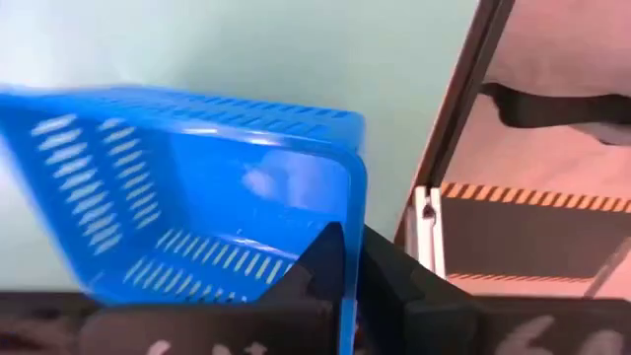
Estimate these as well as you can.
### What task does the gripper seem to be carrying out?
It seems to be holding and moving a slotted plastic basket.

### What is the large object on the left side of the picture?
A blue plastic basket

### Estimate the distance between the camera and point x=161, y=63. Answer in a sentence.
Seen from the camera, point x=161, y=63 lies at a depth of 16.5 centimeters.

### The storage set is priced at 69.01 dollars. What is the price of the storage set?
69.01 dollars

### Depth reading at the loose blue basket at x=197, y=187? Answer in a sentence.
The scene depth at the loose blue basket at x=197, y=187 is 19.8 centimeters.

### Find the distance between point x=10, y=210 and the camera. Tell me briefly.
Point x=10, y=210 sits 19.0 centimeters from the camera.

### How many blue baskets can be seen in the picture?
There is one blue basket.

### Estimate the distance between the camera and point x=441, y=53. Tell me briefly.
The scene depth at point x=441, y=53 is 18.4 centimeters.

